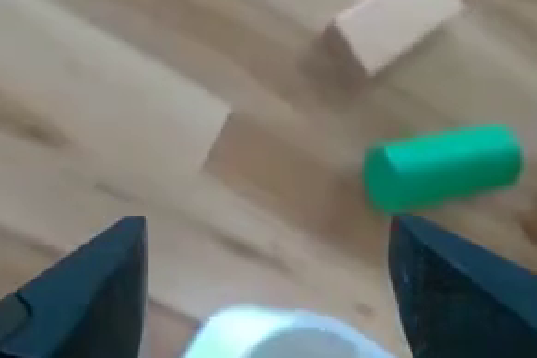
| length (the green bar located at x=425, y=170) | 70 millimetres |
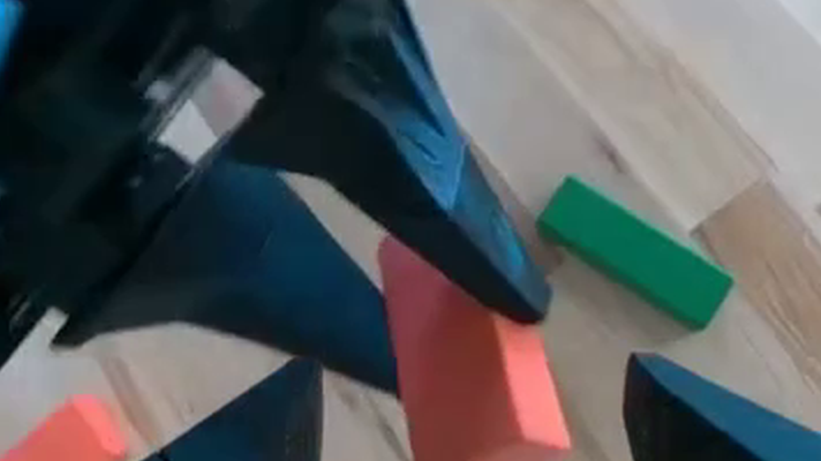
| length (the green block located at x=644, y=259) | 74 millimetres |
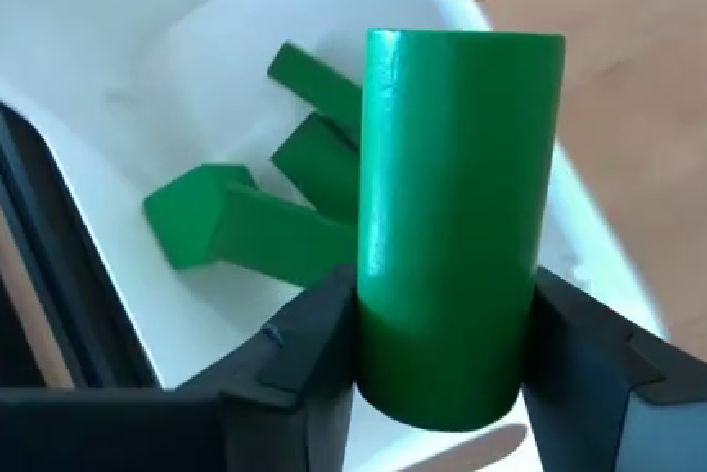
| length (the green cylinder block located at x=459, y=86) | 59 millimetres |
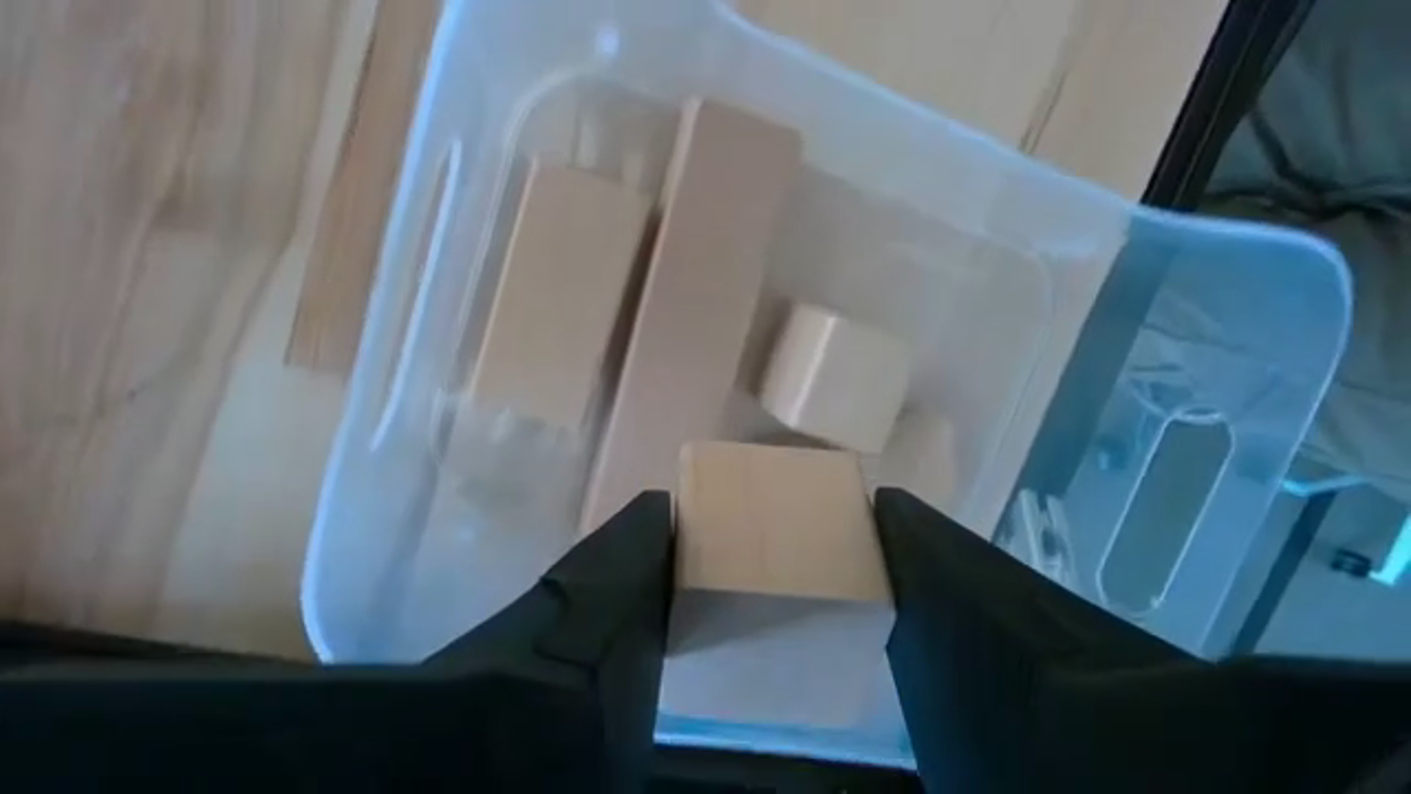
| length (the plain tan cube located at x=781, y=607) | 40 millimetres |
